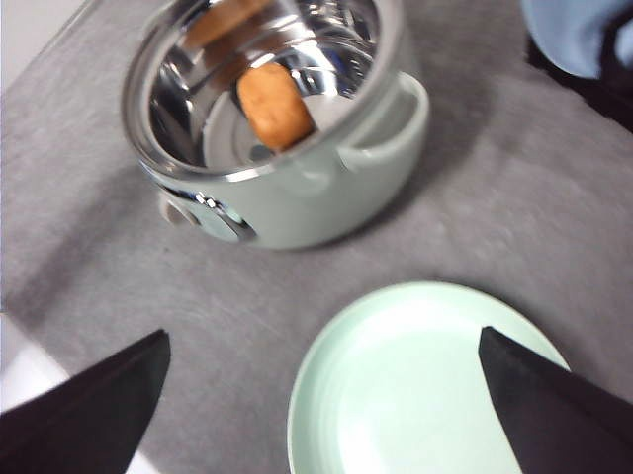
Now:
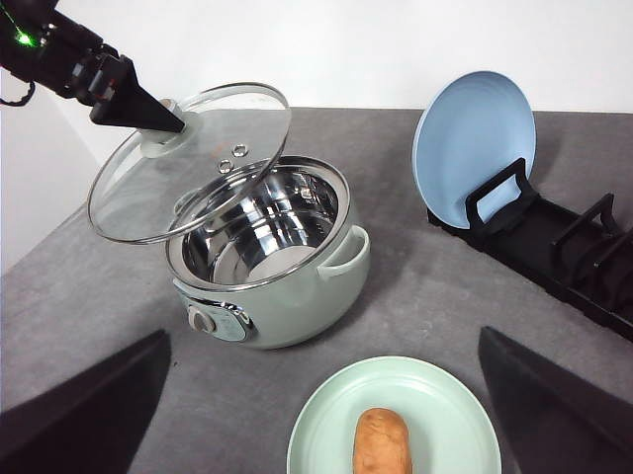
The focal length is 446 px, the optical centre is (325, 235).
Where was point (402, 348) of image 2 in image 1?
[463, 266]
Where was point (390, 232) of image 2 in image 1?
[463, 77]
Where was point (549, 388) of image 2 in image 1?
on the gripper
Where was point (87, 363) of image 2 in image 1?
[71, 238]
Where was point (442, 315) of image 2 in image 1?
[529, 220]
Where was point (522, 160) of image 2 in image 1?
out of view
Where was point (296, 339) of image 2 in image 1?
[310, 243]
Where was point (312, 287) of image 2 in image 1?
[332, 179]
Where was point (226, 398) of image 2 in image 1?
[225, 304]
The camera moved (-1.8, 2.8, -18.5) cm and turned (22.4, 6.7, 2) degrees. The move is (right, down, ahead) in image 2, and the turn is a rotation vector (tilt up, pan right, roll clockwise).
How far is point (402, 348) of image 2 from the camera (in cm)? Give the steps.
In image 1: (463, 266)
Lens distortion: small
With the camera's turn undone = (463, 266) rotated by (-22.4, -6.7, -2) degrees = (423, 448)
Shift in y = 448 - 348 = 100 px
Pixels from centre = 448 - 235 = 213 px
Depth = (focal length * move down - pixels from centre * move ahead) / shift = (446 * 2.8 - 213 * (-18.5)) / 100 = (1248.8 - (-3940.5)) / 100 = 5189.3 / 100 = 51.9 cm
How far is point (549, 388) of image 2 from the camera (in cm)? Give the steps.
In image 1: it moves with the camera, so can't triangulate
Depth ~ 9.0 cm
